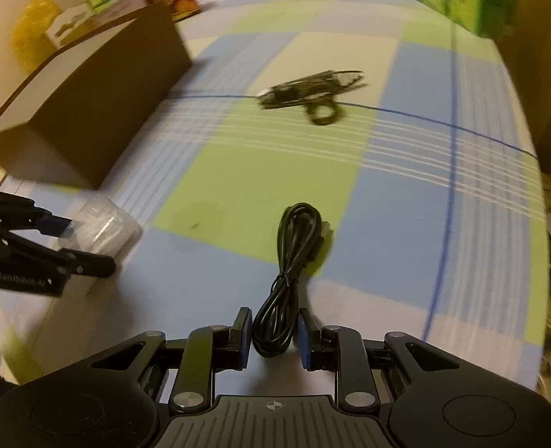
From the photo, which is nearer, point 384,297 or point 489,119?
point 384,297

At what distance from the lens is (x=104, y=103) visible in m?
0.27

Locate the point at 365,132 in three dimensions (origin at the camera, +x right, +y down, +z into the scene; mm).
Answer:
(80, -83, 243)

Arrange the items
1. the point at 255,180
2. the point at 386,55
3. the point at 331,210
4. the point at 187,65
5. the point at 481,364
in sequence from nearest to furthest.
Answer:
the point at 481,364 → the point at 331,210 → the point at 255,180 → the point at 386,55 → the point at 187,65

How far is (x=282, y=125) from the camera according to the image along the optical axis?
26.8 centimetres

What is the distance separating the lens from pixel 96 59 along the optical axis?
23.4 centimetres

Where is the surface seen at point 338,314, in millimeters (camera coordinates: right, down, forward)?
(39, 55, 171)

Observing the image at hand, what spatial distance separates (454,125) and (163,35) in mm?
365

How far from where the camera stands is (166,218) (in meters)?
0.24

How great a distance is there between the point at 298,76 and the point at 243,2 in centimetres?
40.2

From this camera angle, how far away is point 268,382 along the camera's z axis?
0.16 metres

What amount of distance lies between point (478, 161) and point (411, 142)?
0.06 m

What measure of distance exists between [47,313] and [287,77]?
0.37 meters

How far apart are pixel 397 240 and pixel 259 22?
1.497ft

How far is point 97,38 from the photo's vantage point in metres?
0.36

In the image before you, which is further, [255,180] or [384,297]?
[255,180]

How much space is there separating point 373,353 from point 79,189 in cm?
35.6

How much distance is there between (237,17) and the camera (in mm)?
465

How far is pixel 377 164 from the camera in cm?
22.3

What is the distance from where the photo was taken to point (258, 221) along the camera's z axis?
21.8cm

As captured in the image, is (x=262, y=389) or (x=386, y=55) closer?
(x=262, y=389)

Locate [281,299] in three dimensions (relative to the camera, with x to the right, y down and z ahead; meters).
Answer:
(0.003, 0.038, 0.146)

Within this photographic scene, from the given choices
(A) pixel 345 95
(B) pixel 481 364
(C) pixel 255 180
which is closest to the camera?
(B) pixel 481 364
